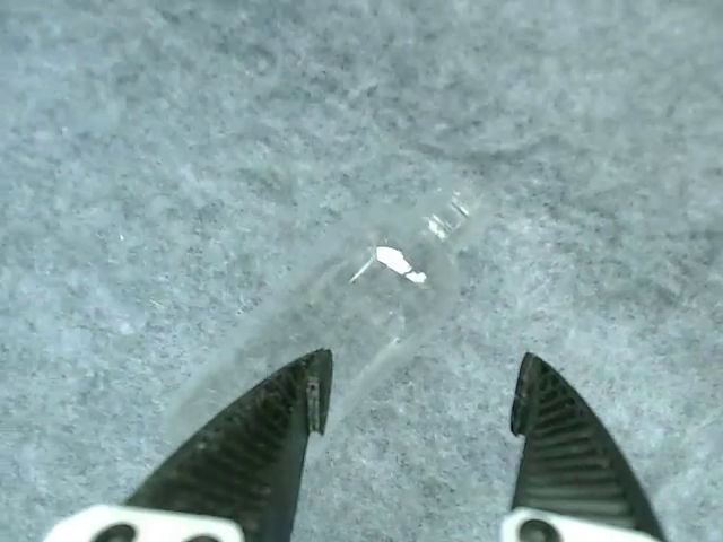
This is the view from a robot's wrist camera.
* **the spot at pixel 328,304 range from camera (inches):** 6.7
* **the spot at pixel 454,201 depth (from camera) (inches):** 6.2
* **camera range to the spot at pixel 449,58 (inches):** 5.9
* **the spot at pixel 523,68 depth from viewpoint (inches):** 5.9
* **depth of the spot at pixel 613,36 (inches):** 5.7
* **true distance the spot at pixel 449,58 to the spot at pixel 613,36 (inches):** 1.8
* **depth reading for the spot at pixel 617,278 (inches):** 6.1
